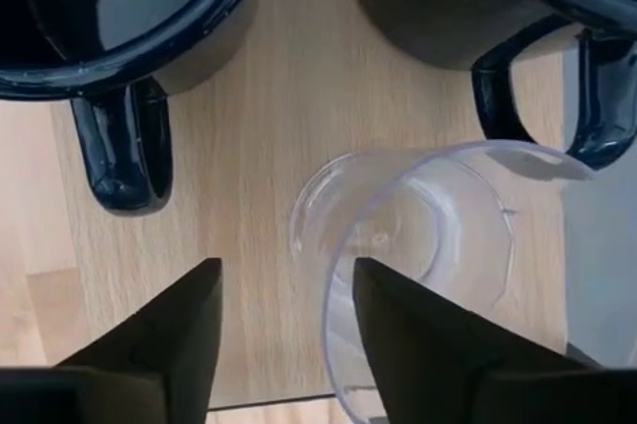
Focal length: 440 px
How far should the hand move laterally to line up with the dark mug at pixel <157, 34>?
Left: 2.8 cm.

